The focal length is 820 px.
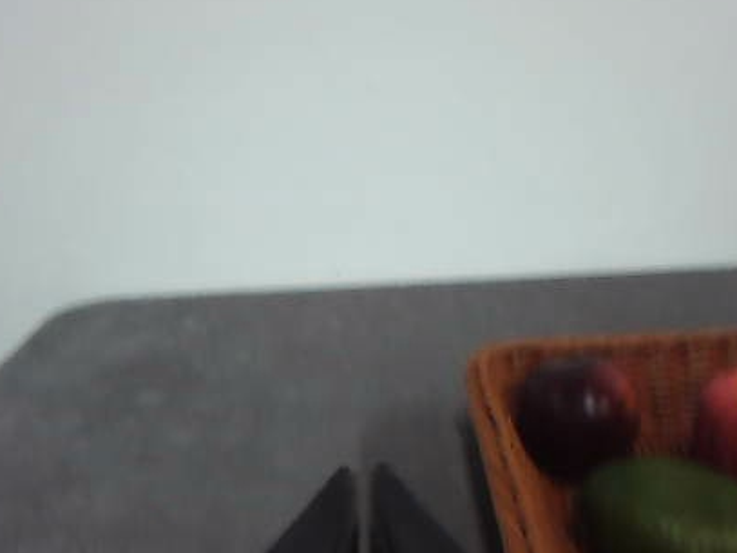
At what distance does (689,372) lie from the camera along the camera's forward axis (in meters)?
0.465

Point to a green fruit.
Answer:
(676, 524)

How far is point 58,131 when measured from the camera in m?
0.701

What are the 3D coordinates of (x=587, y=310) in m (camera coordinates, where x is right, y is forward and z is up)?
(0.181, 0.681, -0.029)

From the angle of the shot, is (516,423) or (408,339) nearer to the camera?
(516,423)

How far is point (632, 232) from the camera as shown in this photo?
0.761 meters

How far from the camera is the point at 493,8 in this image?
0.685m

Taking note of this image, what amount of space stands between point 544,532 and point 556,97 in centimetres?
47.4

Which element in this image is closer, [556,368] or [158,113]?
[556,368]

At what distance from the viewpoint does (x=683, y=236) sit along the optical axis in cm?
76.5

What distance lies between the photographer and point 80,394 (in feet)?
1.906

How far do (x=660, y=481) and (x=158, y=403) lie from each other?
13.53 inches

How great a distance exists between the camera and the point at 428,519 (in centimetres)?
10.3

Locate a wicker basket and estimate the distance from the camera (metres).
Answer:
[533, 528], 0.312 metres

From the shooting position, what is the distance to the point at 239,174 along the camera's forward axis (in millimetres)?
721

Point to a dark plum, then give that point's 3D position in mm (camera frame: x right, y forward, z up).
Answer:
[578,412], at (103, 405, -67)

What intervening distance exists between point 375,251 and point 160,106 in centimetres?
22.5

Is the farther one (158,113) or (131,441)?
(158,113)

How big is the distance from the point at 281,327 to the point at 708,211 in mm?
404

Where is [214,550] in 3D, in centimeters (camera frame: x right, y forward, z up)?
(-7.6, 40.6, -13.6)
